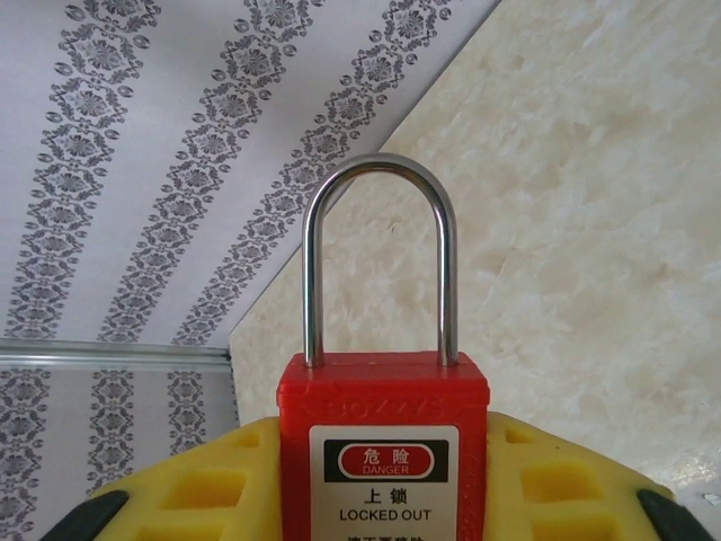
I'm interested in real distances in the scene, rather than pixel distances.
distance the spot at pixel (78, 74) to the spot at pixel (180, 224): 242 mm
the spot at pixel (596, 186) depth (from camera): 373 mm
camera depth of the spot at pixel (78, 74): 442 mm
